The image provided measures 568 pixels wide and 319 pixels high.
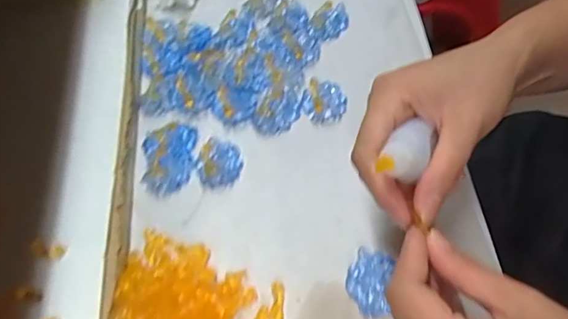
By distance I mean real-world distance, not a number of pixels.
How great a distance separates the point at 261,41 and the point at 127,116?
116 millimetres

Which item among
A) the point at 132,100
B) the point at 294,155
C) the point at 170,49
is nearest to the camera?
the point at 294,155

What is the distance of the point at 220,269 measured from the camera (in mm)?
286

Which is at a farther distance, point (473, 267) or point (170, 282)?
point (170, 282)

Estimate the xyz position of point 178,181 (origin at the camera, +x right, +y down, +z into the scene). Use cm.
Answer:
(-6.9, 1.5, 33.0)

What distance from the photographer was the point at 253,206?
12.18 inches

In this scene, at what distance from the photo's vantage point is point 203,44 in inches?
15.26

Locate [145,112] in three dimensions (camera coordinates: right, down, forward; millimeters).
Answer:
(-101, -34, 370)

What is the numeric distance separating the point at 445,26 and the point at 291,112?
0.618 meters

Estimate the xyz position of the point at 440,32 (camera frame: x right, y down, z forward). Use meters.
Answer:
(0.290, -0.237, 0.850)

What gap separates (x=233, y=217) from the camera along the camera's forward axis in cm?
30.7

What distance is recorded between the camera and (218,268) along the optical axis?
0.288 meters

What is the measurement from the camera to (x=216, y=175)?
0.322m

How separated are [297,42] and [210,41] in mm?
71

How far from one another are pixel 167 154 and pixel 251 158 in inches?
2.24

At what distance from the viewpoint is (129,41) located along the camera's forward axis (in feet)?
1.294

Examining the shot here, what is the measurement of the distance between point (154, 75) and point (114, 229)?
13.6 cm

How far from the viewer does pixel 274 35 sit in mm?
383

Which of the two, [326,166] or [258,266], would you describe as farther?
[326,166]

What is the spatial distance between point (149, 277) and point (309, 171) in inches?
4.60

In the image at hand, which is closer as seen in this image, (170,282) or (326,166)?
(170,282)

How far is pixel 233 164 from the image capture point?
327mm

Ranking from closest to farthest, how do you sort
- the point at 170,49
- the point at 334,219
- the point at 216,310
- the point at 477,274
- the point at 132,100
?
the point at 477,274 < the point at 216,310 < the point at 334,219 < the point at 132,100 < the point at 170,49
